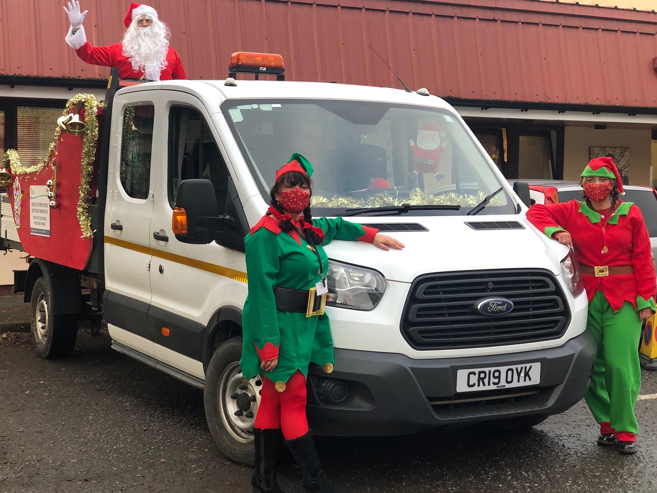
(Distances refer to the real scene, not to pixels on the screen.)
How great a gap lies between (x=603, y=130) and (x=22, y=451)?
13.8m

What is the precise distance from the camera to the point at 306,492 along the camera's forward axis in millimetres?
4429

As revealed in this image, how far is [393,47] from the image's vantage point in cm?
1276

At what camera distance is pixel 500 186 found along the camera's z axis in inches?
217

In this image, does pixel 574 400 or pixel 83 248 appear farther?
pixel 83 248

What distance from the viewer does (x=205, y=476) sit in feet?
15.8

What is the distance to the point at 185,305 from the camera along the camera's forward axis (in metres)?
5.35

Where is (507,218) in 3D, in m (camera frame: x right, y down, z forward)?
(1.10, -0.17, 5.06)

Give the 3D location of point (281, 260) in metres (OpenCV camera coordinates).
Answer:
(-0.24, 0.07, 4.16)

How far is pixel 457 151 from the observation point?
18.4 feet

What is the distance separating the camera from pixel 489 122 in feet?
49.0

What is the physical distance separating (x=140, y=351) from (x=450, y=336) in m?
2.68

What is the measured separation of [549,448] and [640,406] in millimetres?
1463

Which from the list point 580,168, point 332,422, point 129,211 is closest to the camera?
point 332,422

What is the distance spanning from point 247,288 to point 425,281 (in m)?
1.00

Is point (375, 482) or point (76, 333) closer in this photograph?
point (375, 482)

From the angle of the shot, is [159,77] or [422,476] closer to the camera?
[422,476]

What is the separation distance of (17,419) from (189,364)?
1597mm

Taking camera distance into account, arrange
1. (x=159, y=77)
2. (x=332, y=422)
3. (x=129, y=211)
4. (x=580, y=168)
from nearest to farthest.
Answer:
(x=332, y=422) → (x=129, y=211) → (x=159, y=77) → (x=580, y=168)

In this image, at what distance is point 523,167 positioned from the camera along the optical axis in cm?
1575

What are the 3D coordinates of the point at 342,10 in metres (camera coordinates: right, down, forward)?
(0.22, -3.59, 12.56)

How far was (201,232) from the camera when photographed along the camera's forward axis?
4.84 metres

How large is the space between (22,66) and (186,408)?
636 centimetres
